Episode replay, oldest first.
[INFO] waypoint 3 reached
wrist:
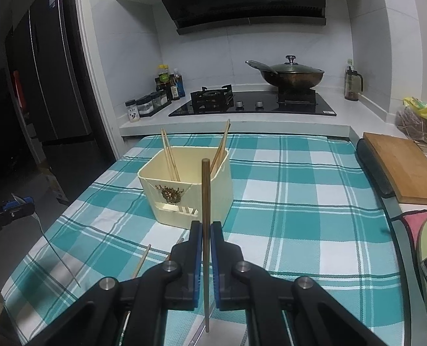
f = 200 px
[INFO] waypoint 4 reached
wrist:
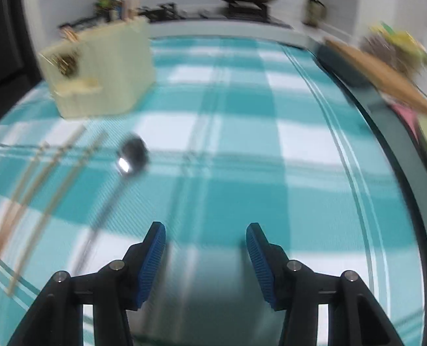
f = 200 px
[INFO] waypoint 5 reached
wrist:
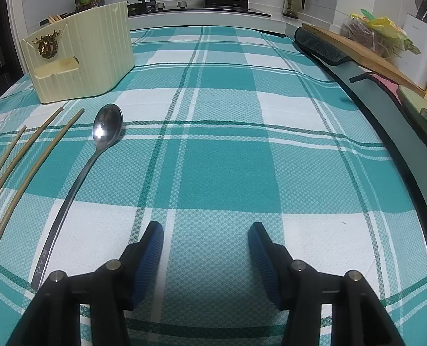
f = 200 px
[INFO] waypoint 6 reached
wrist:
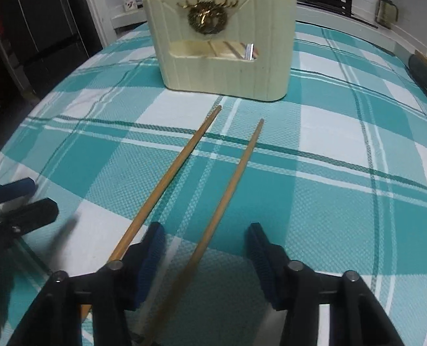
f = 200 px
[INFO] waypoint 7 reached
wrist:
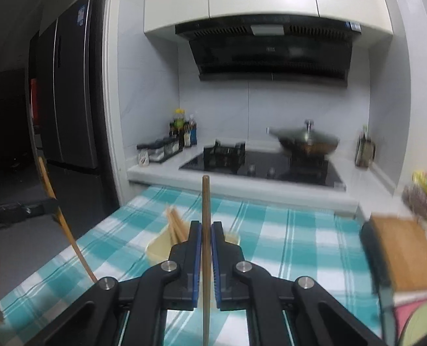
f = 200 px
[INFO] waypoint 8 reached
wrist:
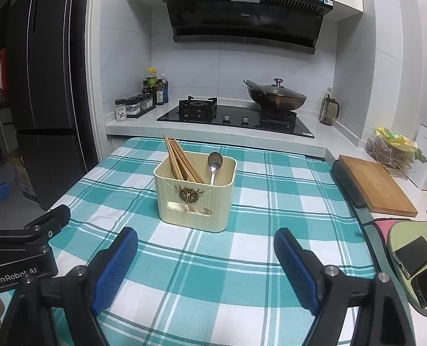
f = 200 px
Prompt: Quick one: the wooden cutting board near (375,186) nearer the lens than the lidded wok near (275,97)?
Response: Yes

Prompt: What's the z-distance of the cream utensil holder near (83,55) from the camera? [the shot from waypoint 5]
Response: Approx. 17.9cm

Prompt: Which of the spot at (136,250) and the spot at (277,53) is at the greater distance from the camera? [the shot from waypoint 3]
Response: The spot at (277,53)

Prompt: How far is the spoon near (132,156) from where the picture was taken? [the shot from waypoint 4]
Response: Approx. 18.0cm

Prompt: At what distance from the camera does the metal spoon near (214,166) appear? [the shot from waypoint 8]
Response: Approx. 46.6cm

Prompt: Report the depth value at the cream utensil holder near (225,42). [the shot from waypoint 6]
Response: Approx. 16.3cm

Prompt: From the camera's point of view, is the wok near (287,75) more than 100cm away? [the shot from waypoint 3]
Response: No

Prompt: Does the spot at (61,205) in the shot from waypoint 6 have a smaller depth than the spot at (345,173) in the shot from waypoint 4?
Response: Yes

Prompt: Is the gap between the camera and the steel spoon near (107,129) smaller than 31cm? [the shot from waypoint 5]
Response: Yes

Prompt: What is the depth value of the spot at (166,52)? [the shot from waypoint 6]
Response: Approx. 18.9cm

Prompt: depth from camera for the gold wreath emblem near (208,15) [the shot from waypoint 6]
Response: Approx. 14.0cm

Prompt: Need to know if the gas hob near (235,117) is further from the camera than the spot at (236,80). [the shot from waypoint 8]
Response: No

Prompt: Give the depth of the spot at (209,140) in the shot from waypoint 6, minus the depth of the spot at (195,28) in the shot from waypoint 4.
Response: -33.8cm

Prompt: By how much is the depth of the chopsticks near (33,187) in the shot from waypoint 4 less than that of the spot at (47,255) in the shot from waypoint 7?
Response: 105.0cm

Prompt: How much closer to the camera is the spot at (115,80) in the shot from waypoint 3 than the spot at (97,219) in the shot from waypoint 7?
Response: 27.0cm

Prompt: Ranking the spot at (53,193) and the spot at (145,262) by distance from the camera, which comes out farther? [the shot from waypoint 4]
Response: The spot at (53,193)

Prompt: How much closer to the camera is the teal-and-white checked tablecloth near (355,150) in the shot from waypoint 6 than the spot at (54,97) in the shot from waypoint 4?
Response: 6.7cm

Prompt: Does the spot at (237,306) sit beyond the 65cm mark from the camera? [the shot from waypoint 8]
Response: No

